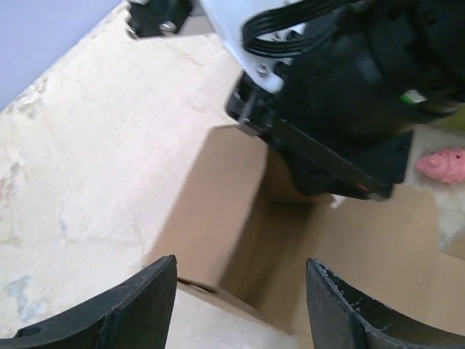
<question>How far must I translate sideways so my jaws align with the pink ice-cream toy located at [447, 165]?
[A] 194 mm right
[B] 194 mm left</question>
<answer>A</answer>
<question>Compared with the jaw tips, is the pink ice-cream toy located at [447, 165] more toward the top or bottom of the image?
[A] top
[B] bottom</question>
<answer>A</answer>
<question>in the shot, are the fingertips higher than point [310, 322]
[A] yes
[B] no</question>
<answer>A</answer>
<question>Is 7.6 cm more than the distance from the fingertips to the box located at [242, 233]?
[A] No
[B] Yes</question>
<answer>B</answer>
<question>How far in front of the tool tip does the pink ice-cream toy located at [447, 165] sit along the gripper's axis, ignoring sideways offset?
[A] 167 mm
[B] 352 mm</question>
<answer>A</answer>
